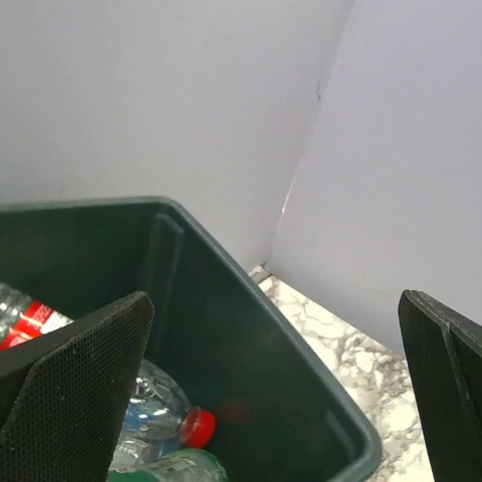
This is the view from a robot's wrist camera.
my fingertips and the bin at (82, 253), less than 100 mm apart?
No
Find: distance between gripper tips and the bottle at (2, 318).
Approx. 27.4 cm
